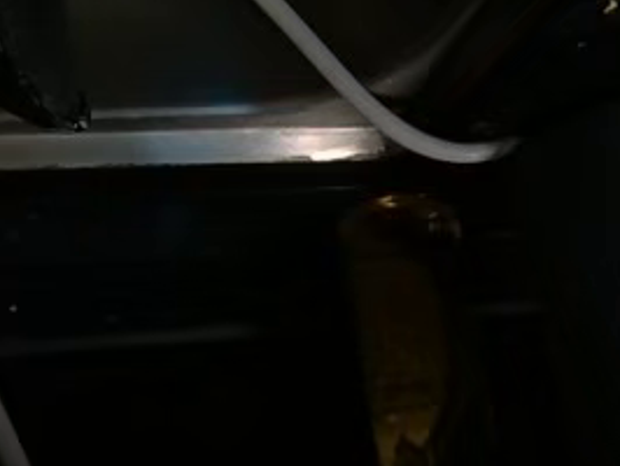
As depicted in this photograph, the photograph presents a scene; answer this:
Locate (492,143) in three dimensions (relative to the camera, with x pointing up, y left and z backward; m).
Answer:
(0.045, -0.091, -0.463)

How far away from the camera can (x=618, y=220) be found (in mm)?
422

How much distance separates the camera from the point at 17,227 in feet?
1.591

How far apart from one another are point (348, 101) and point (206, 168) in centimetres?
8.5

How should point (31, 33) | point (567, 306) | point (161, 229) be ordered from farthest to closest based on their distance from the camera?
point (161, 229) > point (567, 306) > point (31, 33)

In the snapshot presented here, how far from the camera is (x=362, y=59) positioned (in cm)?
46.3

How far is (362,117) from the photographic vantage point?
47.8cm

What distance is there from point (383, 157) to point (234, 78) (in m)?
0.092

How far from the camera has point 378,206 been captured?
52.6 centimetres

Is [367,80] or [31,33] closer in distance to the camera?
[31,33]

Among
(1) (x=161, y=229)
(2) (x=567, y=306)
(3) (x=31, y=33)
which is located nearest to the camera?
(3) (x=31, y=33)

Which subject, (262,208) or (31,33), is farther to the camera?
(262,208)

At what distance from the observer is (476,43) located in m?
0.422

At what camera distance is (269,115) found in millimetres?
472

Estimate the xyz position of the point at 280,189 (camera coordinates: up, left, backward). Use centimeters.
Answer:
(2.4, 1.6, -50.7)

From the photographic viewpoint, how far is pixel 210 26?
1.563 feet

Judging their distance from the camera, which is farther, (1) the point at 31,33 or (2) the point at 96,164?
(2) the point at 96,164

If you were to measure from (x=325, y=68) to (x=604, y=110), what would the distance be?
0.133 m

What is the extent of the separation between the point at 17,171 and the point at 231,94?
0.374 feet

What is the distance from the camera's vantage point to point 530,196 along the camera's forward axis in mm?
460

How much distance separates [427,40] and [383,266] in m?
0.140

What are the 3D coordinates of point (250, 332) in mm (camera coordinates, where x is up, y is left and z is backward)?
(-58, 36, -547)

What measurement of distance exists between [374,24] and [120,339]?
226 millimetres
